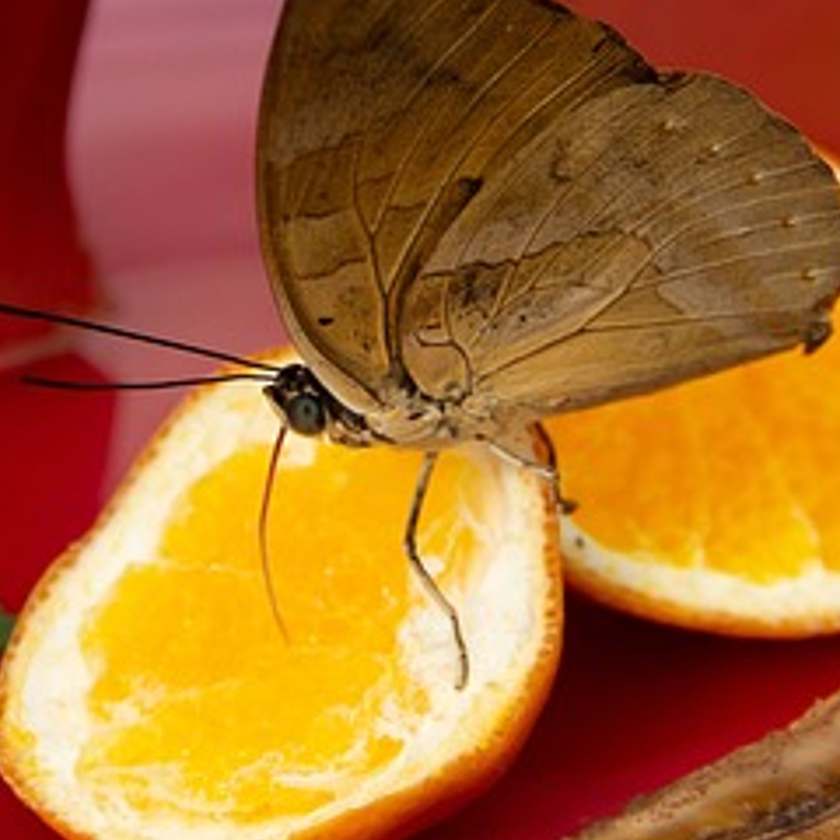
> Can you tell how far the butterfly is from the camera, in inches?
Around 19.5in
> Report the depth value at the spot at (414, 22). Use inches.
Around 19.0in
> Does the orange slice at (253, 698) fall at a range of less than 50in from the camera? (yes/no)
Yes
